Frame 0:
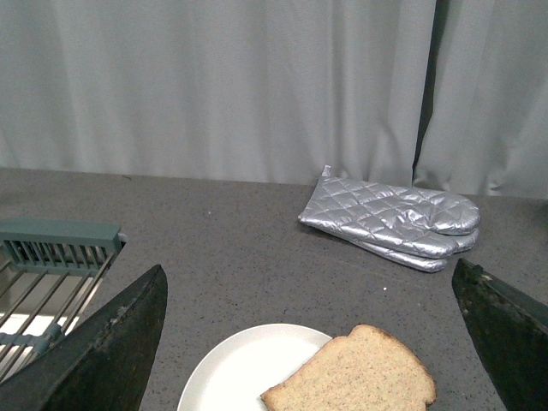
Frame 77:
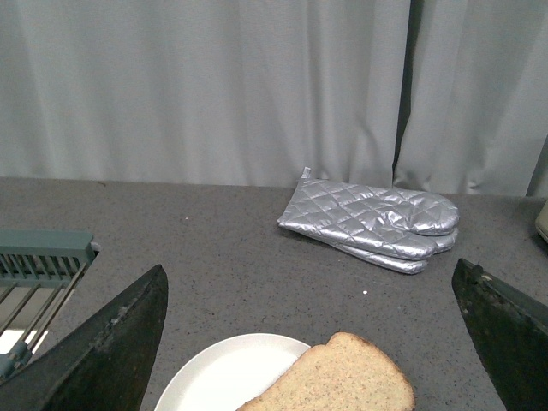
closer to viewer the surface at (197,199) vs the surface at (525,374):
The surface at (525,374)
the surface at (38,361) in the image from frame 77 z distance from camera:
64 mm
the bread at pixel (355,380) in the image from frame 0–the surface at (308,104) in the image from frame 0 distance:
422 mm
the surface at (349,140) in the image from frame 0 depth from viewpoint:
601 mm
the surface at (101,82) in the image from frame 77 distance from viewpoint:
547 mm
